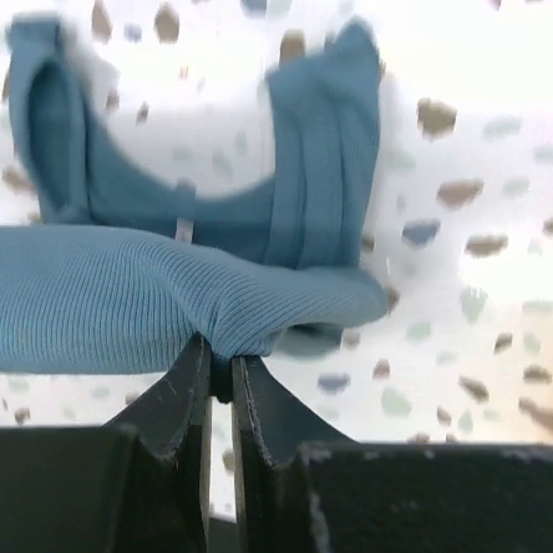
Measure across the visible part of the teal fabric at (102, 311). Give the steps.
Actual size ≈ 5.1 cm
Opposite edges: (102, 227), (102, 373)
Size in pixels = 373 − 227 = 146 px
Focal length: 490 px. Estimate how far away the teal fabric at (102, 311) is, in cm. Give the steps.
Distance from the camera = focal length × actual size ÷ size in pixels = 490 × 5.1 ÷ 146 = 17.1 cm
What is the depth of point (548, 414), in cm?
26.3
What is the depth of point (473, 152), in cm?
23.6
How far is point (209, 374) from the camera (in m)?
0.128
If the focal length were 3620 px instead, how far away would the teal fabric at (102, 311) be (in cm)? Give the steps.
Distance from the camera = focal length × actual size ÷ size in pixels = 3620 × 5.1 ÷ 146 = 126.5 cm
